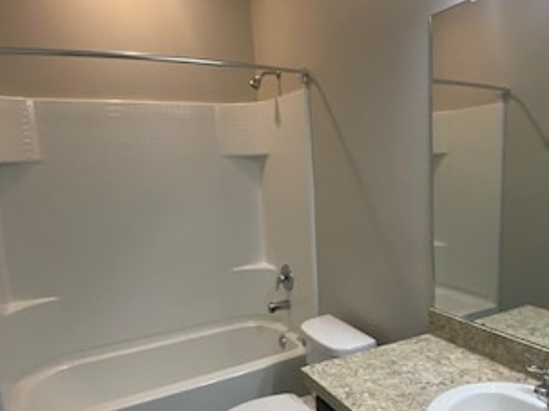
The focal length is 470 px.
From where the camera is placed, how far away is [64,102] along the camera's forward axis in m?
2.87

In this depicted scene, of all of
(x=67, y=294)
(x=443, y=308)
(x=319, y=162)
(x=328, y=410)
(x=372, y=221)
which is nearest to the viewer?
(x=328, y=410)

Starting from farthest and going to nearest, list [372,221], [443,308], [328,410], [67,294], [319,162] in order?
1. [67,294]
2. [319,162]
3. [372,221]
4. [443,308]
5. [328,410]

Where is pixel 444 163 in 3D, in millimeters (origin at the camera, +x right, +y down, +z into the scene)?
(619, -146, 1612)

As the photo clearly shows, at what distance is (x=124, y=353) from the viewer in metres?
2.91

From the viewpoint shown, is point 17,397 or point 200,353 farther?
point 200,353

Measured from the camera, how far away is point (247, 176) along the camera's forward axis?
10.7ft

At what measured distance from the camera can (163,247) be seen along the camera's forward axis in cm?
310

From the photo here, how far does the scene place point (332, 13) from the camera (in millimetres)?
2233

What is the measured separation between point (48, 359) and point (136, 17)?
202 cm

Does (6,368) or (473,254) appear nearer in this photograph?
(473,254)

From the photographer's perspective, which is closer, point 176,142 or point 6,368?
point 6,368

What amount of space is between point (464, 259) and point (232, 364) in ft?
6.41

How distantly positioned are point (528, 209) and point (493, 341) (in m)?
0.43

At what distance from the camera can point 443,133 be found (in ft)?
5.27

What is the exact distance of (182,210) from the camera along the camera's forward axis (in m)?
3.13

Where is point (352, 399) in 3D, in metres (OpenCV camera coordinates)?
(0.22, 0.53, 1.22)

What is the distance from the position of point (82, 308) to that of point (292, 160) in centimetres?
149

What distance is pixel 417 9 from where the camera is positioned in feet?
5.56

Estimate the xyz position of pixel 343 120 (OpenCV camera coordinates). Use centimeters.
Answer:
(34, -39, 219)

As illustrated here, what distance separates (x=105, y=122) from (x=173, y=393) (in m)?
1.58

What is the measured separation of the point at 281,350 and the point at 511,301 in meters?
1.77

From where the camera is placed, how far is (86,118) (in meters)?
2.90
